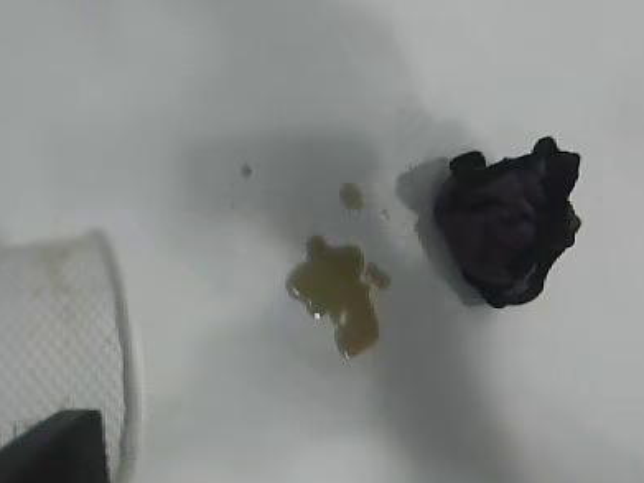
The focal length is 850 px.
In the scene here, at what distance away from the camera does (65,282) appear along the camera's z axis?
0.252 meters

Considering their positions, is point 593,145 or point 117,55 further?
point 593,145

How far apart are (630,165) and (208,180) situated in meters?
0.309

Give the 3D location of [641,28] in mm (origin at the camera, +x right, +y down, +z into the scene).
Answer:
(223, -149, 583)

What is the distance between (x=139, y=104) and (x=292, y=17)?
0.298ft

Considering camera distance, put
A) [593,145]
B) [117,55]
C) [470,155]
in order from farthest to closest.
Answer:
[593,145] > [470,155] > [117,55]

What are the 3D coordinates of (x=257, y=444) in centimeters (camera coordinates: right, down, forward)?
(-2.7, 8.7, 36.6)

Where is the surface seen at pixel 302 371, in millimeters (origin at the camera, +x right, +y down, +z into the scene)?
(-9, 58, 381)

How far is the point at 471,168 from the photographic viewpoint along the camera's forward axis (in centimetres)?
42.7

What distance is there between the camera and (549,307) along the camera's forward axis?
0.482 metres

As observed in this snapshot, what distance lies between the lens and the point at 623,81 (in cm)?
56.1

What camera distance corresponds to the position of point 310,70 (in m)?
0.409

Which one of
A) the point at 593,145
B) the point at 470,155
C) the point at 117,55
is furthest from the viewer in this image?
the point at 593,145

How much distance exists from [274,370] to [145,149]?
0.355ft

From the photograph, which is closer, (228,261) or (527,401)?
(228,261)

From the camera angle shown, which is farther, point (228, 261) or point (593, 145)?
point (593, 145)

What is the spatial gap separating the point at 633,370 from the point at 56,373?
384mm

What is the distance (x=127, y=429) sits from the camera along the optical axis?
0.818 ft

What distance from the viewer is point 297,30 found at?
408 mm

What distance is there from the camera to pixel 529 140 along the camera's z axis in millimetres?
493

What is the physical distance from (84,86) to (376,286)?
0.157 metres

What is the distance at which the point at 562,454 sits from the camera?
0.468m

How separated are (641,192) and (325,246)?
0.870 feet
